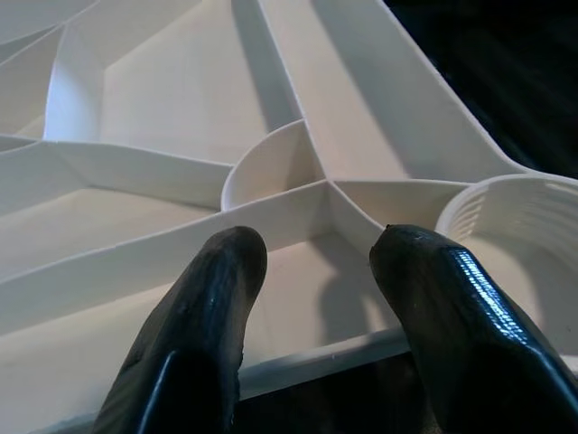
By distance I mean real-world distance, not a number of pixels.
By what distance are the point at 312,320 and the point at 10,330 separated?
0.116 meters

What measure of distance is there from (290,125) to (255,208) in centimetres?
3.5

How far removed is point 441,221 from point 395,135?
2.68 inches

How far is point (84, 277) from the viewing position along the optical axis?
135 millimetres

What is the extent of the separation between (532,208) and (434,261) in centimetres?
6.6

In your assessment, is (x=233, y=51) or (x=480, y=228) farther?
(x=233, y=51)

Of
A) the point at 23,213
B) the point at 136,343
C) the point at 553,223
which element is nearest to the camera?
the point at 136,343

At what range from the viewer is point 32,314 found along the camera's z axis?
0.138 metres

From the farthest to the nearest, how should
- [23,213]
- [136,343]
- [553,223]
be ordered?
[23,213]
[553,223]
[136,343]

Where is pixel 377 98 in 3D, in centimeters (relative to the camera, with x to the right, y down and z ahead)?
(4.1, -5.6, 17.6)

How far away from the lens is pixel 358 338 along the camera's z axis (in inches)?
3.71

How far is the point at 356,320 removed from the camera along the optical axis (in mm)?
117

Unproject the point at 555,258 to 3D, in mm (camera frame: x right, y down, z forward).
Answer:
(87, 14, 121)

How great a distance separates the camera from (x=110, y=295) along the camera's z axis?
0.140 metres

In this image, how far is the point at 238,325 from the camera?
0.076 meters

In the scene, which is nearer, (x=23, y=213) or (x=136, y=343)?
(x=136, y=343)

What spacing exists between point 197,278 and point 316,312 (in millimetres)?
61

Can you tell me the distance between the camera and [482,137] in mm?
134

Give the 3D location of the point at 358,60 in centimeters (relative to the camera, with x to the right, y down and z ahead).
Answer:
(3.4, -8.1, 19.2)

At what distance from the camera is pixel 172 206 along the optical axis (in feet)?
0.516

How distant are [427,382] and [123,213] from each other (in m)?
0.141

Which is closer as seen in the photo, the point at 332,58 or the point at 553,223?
the point at 553,223

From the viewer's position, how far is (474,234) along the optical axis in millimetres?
127
